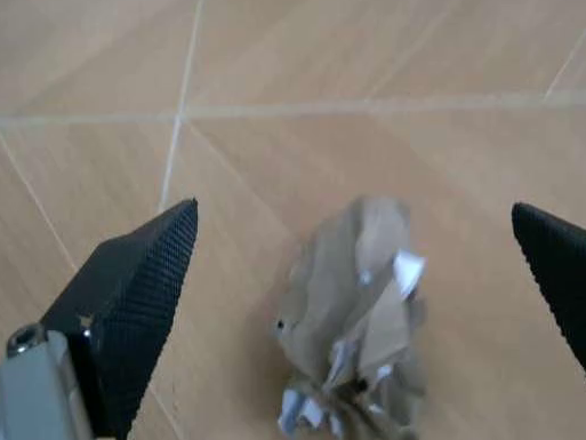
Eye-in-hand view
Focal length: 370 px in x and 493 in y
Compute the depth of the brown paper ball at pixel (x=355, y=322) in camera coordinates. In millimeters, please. 200 millimeters
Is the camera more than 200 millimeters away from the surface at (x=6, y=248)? yes
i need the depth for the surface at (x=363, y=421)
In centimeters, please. 22 centimeters
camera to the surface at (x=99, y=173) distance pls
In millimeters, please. 380 millimeters
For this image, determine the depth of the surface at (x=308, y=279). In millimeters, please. 248 millimeters
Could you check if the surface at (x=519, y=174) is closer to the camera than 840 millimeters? yes
